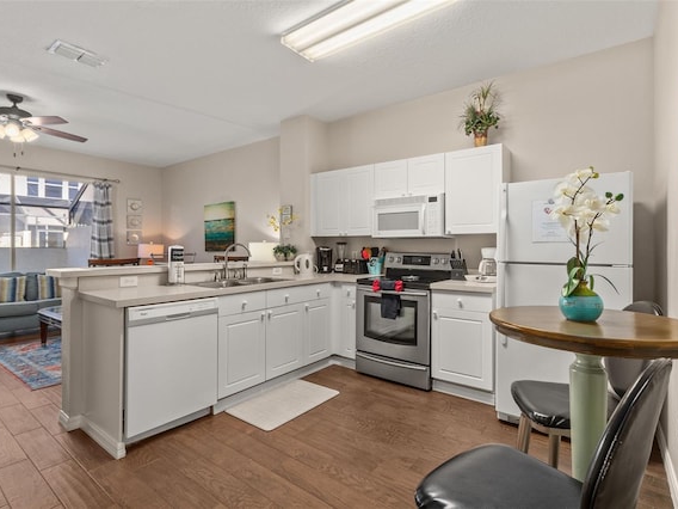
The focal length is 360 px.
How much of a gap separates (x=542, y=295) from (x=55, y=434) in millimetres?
3402

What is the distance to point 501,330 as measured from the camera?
1349 millimetres

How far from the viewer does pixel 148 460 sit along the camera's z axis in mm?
2170

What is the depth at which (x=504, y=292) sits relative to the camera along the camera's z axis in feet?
8.44

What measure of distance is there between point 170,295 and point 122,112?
10.8 ft

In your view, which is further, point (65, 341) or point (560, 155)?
point (560, 155)

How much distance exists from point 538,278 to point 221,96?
3621 millimetres

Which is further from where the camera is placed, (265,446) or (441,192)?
(441,192)

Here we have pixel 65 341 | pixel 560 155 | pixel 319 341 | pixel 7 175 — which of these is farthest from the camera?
pixel 7 175

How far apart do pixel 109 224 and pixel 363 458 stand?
21.2ft

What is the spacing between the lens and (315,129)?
4.64 m

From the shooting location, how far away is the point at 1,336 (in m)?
5.11

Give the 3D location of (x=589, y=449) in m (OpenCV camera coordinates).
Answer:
(0.91, 0.71, 1.30)

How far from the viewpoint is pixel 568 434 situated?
141cm

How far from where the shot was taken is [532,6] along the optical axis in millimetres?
2453

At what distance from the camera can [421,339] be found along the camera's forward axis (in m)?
3.15

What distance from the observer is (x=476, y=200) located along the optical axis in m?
3.25

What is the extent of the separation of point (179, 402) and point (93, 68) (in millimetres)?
3080

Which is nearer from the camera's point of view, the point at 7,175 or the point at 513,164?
the point at 513,164

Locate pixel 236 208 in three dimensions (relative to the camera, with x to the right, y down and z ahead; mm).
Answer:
(-1696, -767, 6117)

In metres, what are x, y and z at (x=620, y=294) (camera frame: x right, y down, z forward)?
(1.78, 0.25, 2.25)

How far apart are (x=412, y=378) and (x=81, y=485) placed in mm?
2357

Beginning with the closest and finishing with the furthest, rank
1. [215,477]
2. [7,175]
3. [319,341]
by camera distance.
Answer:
[215,477] < [319,341] < [7,175]
